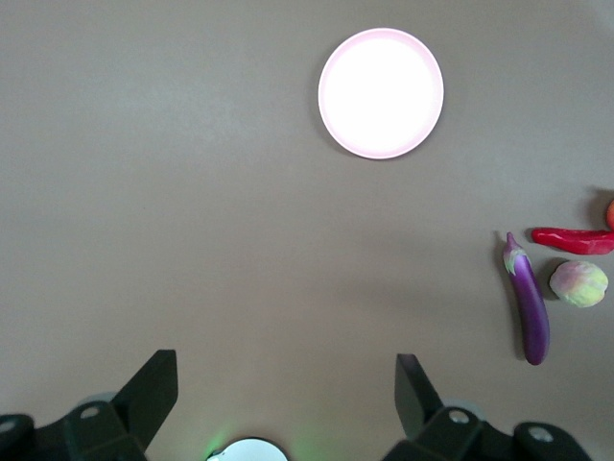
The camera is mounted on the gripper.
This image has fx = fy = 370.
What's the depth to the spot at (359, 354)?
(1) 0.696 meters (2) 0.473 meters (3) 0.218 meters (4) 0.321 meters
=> 1
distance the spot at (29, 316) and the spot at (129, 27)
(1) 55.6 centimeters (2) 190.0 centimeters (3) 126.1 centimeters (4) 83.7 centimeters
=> 1
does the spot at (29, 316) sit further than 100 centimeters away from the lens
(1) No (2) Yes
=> 1
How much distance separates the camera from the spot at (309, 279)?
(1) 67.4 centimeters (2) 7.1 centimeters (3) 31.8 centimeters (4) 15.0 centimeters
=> 1
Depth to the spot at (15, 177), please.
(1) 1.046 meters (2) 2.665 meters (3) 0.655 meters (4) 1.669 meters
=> 3
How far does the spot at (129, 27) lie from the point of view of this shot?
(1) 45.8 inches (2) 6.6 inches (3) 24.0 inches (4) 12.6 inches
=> 3
